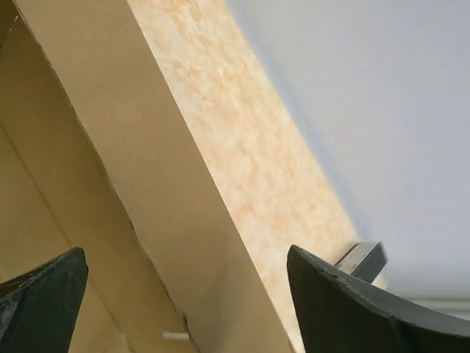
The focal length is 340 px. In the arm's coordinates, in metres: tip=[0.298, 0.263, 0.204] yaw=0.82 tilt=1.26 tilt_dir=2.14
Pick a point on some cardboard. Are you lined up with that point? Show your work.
Cardboard: pixel (68, 73)
Going straight down, the gripper lands at: (176, 256)
Error right in the picture ≈ -0.060 m
Error up in the picture ≈ 0.067 m
Picture right, in the arm's axes = (cos(yaw), sin(yaw)) = (cos(0.82), sin(0.82)) = (0.682, 0.731)
Picture up, in the arm's axes = (-sin(yaw), cos(yaw)) = (-0.731, 0.682)
Move = error right · picture right + error up · picture up = -0.060 · (0.682, 0.731) + 0.067 · (-0.731, 0.682) = (-0.090, 0.002) m
New position = tip + move = (0.298, 0.263) + (-0.090, 0.002) = (0.208, 0.265) m
Distance to move = √((-0.090)² + 0.002²) = 0.090 m
Lined up (within 0.02 m)? 0.090 ≥ 0.02, so no
